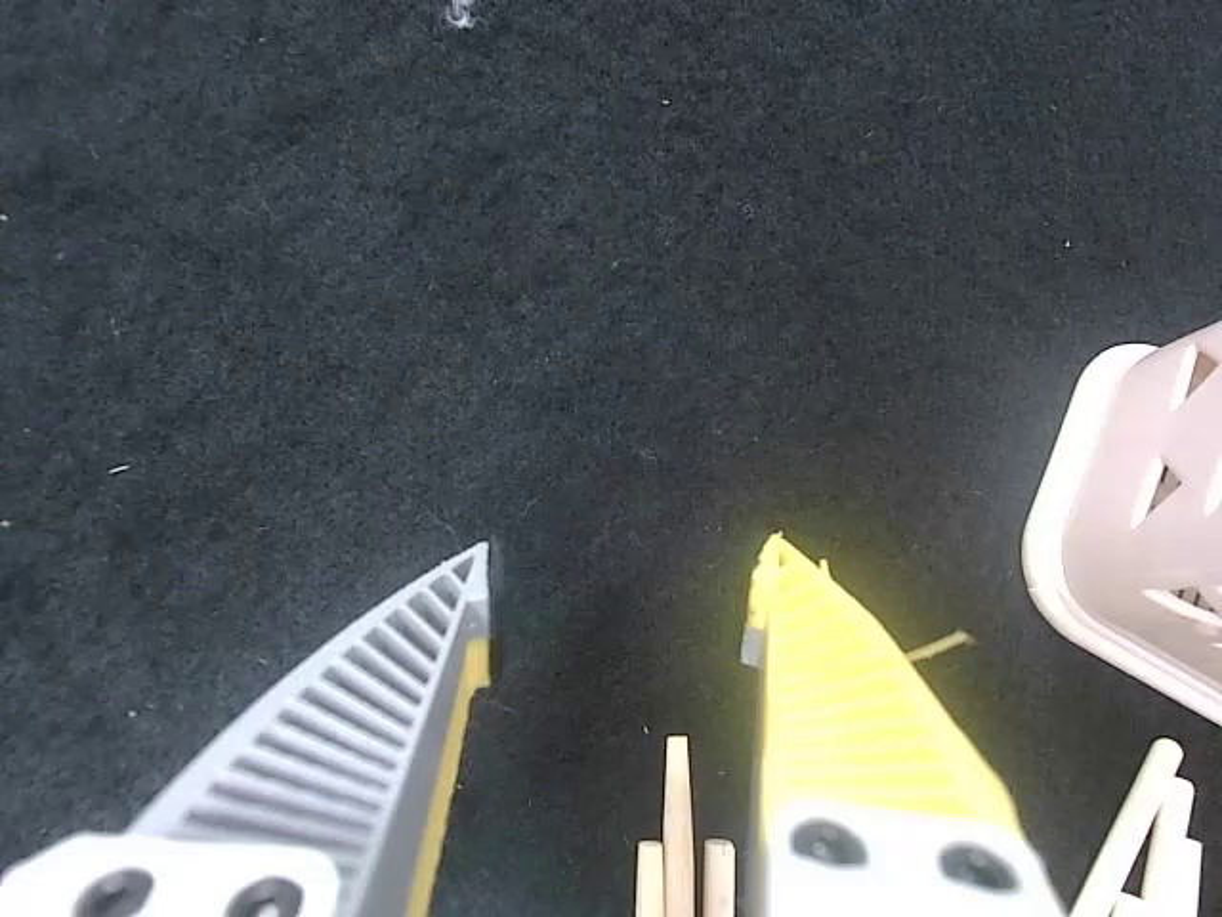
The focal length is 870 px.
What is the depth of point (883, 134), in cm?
20.9
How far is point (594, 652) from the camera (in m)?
0.167
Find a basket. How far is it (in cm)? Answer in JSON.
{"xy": [1146, 554], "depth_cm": 16.1}
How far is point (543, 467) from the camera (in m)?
0.174
